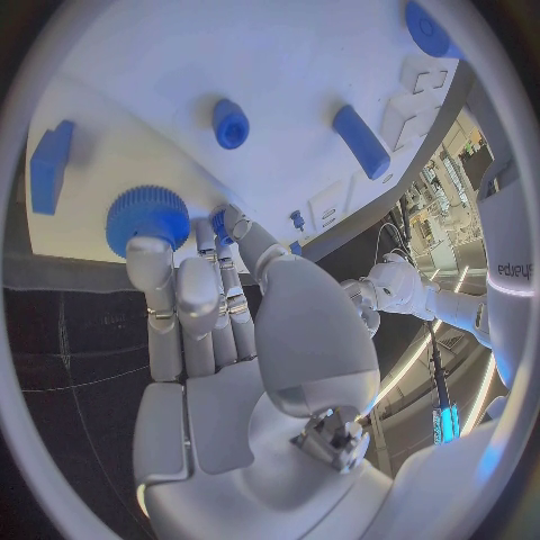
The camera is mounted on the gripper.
Let me know the depth of the blue knurled knob at (147, 219). (Unit: m) Reply in plain English. If it isn't there, say "not visible".

That's 0.073 meters.

Looking at this photo, what's the depth of the spot at (250, 206) (m)? Reply in plain English.

About 0.129 meters.

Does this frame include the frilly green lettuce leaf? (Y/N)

N

